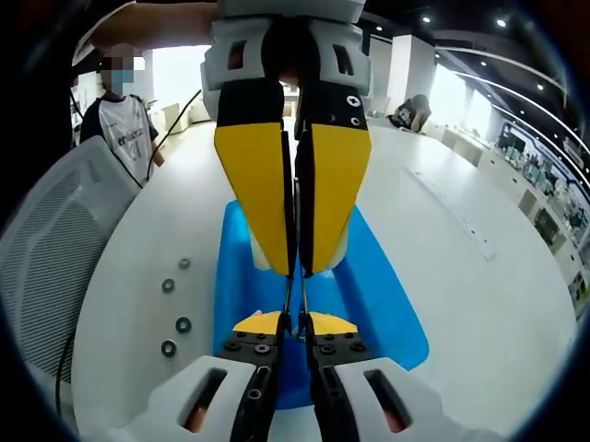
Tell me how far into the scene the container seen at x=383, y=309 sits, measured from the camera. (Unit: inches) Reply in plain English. The depth of the container seen at x=383, y=309 is 4.8 inches.
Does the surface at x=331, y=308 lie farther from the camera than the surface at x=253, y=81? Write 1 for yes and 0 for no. 1
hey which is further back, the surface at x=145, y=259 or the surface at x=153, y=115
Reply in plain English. Of the surface at x=145, y=259 and the surface at x=153, y=115, the one with the larger depth is the surface at x=153, y=115.
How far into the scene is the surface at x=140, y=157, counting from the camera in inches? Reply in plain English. Relative to the camera, the surface at x=140, y=157 sits at a depth of 23.2 inches.
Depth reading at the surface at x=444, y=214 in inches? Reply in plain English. In this image, the depth of the surface at x=444, y=214 is roughly 10.8 inches.
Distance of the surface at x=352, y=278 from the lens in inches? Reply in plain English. The surface at x=352, y=278 appears at a camera distance of 6.7 inches.
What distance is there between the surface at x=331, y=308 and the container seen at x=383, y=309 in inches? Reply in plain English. A straight line from the surface at x=331, y=308 to the container seen at x=383, y=309 would be 1.8 inches long.
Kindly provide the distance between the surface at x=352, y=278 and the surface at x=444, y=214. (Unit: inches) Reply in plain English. Going straight from the surface at x=352, y=278 to the surface at x=444, y=214 covers 9.6 inches.
